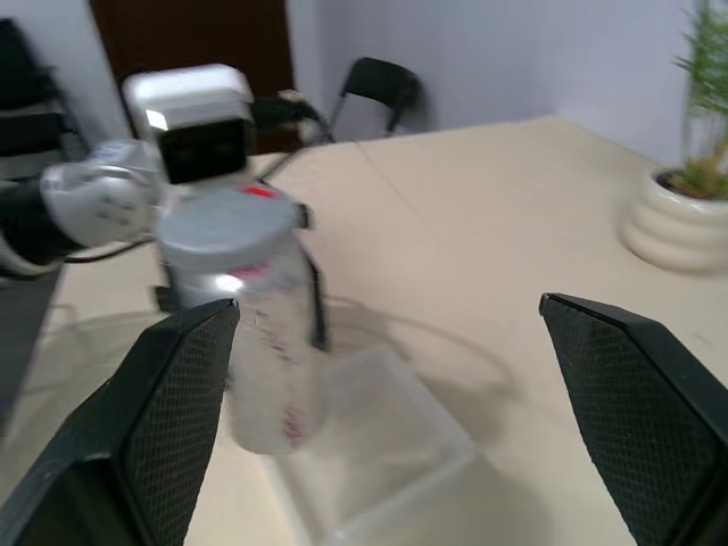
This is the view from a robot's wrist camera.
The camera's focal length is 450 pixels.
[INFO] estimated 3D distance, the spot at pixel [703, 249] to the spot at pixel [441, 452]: 332 mm
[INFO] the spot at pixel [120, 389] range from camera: 64 mm
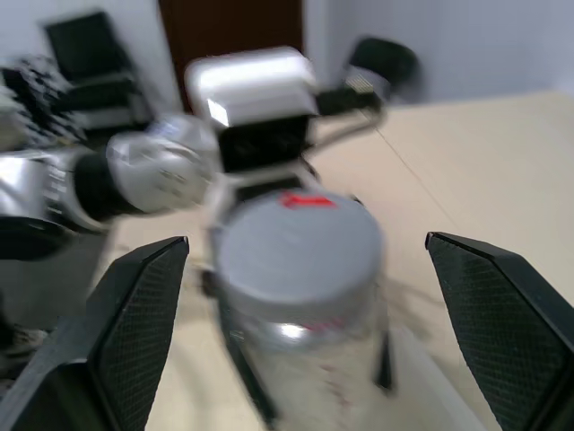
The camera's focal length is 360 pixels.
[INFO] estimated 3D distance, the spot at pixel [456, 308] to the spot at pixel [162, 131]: 225 mm
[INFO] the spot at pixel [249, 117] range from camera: 132 mm
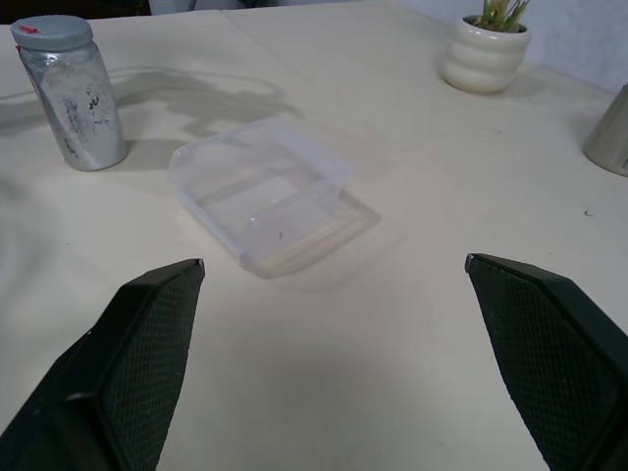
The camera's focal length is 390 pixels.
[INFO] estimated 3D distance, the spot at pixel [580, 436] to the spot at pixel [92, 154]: 355 mm
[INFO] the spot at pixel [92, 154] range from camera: 320 mm
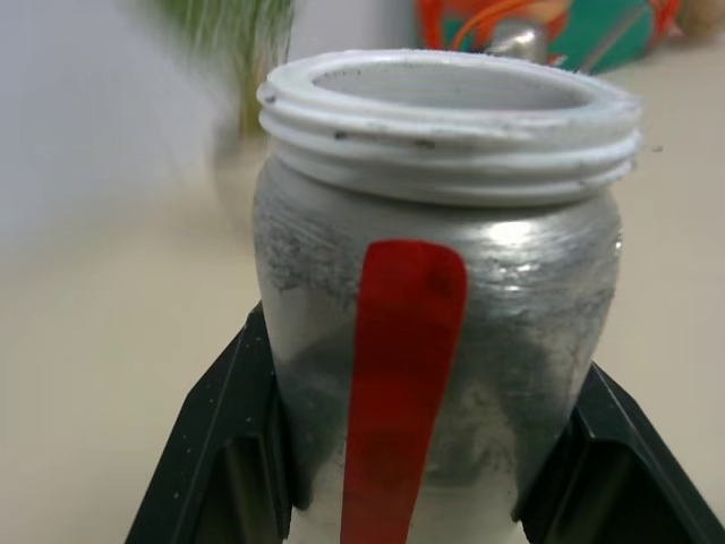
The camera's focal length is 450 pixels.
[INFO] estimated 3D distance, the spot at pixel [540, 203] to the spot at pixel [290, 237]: 31 mm
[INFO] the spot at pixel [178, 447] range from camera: 57 mm
